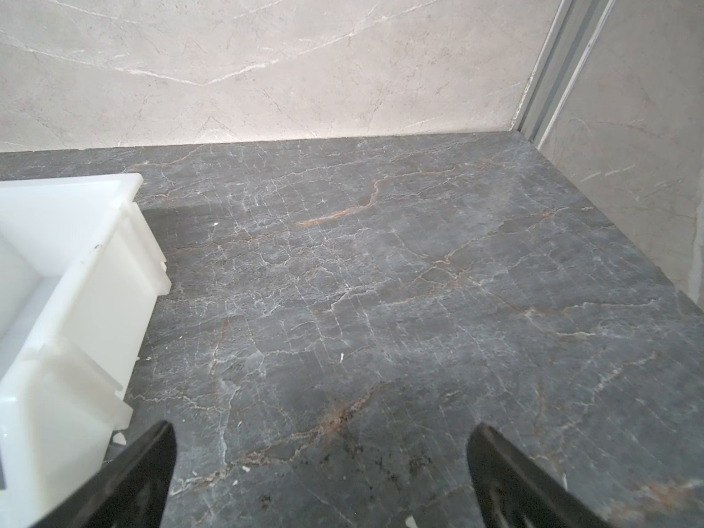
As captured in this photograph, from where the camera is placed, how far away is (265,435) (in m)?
0.164

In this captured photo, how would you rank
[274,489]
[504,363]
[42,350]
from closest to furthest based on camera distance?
[42,350]
[274,489]
[504,363]

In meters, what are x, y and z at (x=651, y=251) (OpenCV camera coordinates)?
(0.287, -0.011, 0.313)

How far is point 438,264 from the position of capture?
0.829ft

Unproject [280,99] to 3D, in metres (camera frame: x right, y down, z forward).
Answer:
(-0.090, -0.191, 0.368)

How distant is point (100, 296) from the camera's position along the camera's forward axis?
14.4 cm

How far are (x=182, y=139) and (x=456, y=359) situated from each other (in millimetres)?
408

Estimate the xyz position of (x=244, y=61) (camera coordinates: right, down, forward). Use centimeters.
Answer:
(-12.6, -22.1, 34.1)

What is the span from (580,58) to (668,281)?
0.268 metres

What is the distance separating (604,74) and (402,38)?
22.2 cm

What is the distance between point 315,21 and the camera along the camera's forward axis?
1.073 ft

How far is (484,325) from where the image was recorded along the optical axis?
216 millimetres

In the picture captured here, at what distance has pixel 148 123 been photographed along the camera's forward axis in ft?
1.224

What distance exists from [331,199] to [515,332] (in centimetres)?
19.4

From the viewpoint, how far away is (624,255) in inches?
10.56

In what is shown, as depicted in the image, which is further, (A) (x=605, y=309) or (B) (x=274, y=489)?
(A) (x=605, y=309)

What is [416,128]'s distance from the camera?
0.404 meters

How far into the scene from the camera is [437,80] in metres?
0.376

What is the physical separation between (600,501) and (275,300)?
208mm

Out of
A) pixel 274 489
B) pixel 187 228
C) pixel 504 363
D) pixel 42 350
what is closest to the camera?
pixel 42 350

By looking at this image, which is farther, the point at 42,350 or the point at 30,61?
the point at 30,61

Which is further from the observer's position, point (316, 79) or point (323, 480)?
point (316, 79)

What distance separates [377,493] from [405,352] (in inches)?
3.00
